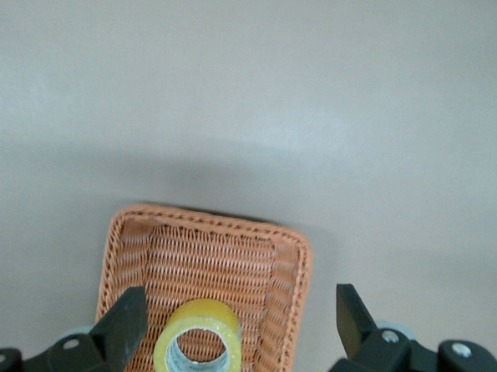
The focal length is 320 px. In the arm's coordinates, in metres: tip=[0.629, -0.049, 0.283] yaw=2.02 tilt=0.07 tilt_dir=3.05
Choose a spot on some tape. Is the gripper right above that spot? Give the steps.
Tape: at (205, 314)
Spot straight below the gripper: (245, 206)
Gap right in the image ≈ -0.052 m
Gap up in the image ≈ -0.130 m
Image right, in the arm's axes = (cos(yaw), sin(yaw)) = (cos(2.02), sin(2.02)) = (-0.434, 0.901)
Image up, in the arm's axes = (-sin(yaw), cos(yaw)) = (-0.901, -0.434)
Move = gap right · image right + gap up · image up = -0.052 · (-0.434, 0.901) + (-0.130) · (-0.901, -0.434) = (0.140, 0.010) m
New position = tip + move = (0.629, -0.049) + (0.140, 0.010) = (0.769, -0.039) m
Length of the move = √(0.140² + 0.010²) = 0.140 m
Lined up (within 0.02 m)? 0.140 ≥ 0.02, so no
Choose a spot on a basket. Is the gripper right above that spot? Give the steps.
Basket: at (187, 255)
Spot straight below the gripper: (245, 206)
Gap right in the image ≈ -0.080 m
Gap up in the image ≈ -0.066 m
Image right, in the arm's axes = (cos(yaw), sin(yaw)) = (cos(2.02), sin(2.02)) = (-0.434, 0.901)
Image up, in the arm's axes = (-sin(yaw), cos(yaw)) = (-0.901, -0.434)
Move = gap right · image right + gap up · image up = -0.080 · (-0.434, 0.901) + (-0.066) · (-0.901, -0.434) = (0.094, -0.043) m
New position = tip + move = (0.629, -0.049) + (0.094, -0.043) = (0.723, -0.092) m
Length of the move = √(0.094² + (-0.043)²) = 0.103 m
Lined up (within 0.02 m)? 0.103 ≥ 0.02, so no
